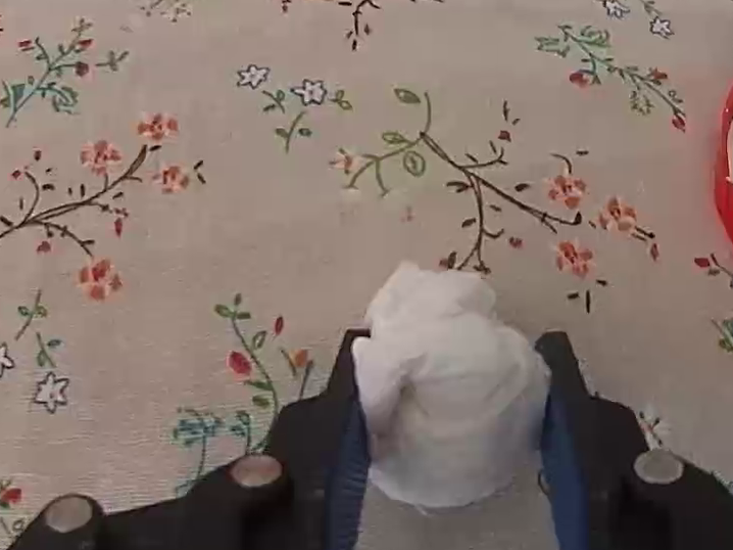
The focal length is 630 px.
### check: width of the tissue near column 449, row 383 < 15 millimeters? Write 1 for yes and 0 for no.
0

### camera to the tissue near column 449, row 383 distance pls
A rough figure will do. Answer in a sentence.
From where the picture was taken, the tissue near column 449, row 383 is about 102 millimeters away.

